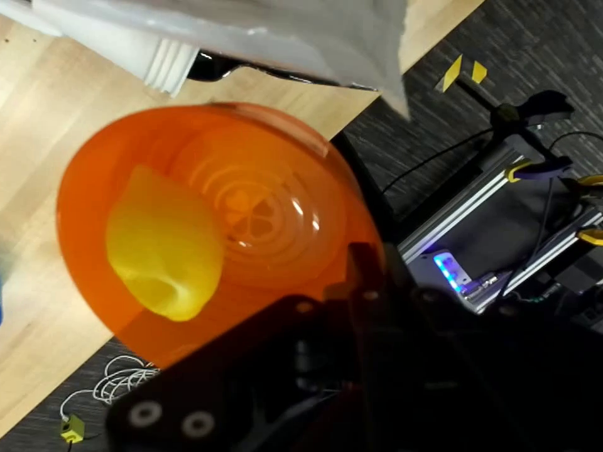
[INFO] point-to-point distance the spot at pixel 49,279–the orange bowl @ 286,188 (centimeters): 42.2
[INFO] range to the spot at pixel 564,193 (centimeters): 81.2
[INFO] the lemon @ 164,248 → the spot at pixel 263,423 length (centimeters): 10.4
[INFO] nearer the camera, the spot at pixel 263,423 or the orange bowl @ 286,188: spot at pixel 263,423
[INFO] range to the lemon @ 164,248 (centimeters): 19.1
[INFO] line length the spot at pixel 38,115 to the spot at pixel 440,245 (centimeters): 61.3
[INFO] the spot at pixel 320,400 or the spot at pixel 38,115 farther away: spot at pixel 38,115
